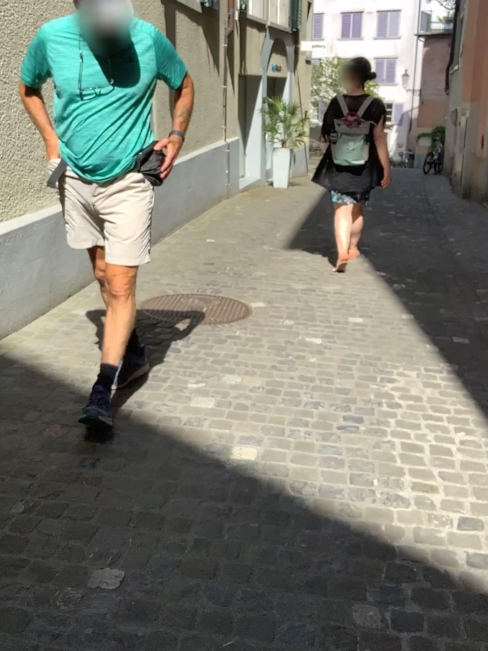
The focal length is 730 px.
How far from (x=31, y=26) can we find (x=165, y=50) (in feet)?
4.71

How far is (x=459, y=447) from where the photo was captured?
9.53ft

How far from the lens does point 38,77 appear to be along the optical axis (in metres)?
2.90

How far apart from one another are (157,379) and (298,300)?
5.18ft

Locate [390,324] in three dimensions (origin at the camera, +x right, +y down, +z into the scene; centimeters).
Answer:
(87, -1, 435)

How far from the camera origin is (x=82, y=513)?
235 centimetres

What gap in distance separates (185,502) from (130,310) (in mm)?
1096

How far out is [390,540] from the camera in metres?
2.29

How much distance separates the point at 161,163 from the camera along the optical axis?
298 cm

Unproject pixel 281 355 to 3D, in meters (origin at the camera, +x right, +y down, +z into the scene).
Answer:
(0.19, 0.15, 3.80)

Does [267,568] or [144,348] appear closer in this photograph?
[267,568]

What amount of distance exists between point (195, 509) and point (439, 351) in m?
2.00

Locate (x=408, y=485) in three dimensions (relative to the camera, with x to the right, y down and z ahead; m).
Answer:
(0.58, 0.56, 2.61)

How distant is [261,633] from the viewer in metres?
1.88

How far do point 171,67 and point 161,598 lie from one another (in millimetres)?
1999

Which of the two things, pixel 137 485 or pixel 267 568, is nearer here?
pixel 267 568

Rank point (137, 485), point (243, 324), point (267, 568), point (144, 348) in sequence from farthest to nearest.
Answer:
point (243, 324) → point (144, 348) → point (137, 485) → point (267, 568)

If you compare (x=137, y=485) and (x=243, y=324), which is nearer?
(x=137, y=485)

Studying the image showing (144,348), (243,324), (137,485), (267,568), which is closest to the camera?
(267,568)

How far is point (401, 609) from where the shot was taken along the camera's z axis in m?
2.00

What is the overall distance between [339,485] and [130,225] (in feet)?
4.43

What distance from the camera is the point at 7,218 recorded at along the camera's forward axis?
383 cm

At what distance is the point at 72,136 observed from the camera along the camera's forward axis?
2.81 m
